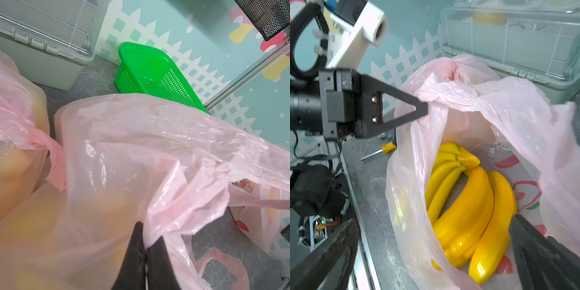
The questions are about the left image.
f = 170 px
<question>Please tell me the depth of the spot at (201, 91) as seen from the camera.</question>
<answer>86.3 centimeters</answer>
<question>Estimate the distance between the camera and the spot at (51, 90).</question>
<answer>37.0 centimeters</answer>
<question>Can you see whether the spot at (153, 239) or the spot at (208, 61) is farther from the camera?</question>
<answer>The spot at (208, 61)</answer>
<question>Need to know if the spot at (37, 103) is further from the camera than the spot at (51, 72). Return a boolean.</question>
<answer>False</answer>
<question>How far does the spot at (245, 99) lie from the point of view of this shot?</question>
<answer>81.8 centimeters</answer>
